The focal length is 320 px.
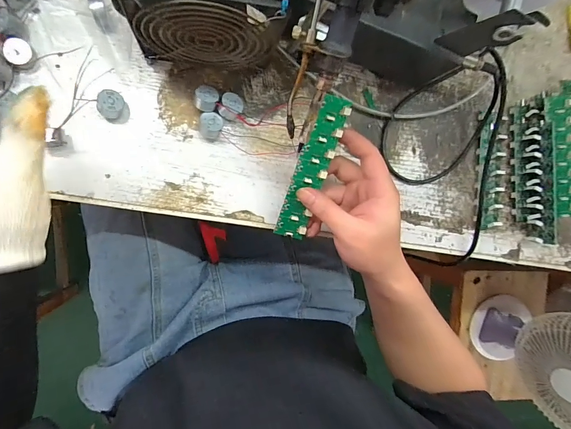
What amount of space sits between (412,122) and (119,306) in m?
0.42

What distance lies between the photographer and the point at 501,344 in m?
0.77

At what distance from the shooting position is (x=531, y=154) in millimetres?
402

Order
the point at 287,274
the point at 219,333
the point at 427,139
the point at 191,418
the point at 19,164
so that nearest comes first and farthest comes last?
the point at 19,164, the point at 191,418, the point at 427,139, the point at 219,333, the point at 287,274

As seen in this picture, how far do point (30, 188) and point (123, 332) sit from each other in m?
0.28

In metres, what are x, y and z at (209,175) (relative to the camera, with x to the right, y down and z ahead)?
(-0.081, -0.041, 0.331)

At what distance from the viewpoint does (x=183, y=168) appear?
0.32 metres

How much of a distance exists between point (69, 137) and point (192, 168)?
123 mm

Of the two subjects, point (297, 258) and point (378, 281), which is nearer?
point (378, 281)

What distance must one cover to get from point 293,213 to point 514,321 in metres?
0.70

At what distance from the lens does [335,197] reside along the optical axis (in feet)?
1.12

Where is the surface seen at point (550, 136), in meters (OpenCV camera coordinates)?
(0.289, -0.087, 0.396)

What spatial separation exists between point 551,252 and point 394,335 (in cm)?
22.3

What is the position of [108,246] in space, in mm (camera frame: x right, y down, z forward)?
(-227, 40, 387)

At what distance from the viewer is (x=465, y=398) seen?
373mm

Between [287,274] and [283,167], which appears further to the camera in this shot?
[287,274]

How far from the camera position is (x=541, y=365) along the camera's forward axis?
630 millimetres

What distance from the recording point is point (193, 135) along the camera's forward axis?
0.33m

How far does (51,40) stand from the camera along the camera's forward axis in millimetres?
284

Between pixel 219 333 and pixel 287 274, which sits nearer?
pixel 219 333

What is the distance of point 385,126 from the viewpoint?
0.38m

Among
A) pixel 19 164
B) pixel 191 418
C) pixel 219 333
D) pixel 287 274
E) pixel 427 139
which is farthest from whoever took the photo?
pixel 287 274

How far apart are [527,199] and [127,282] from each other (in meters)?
0.49
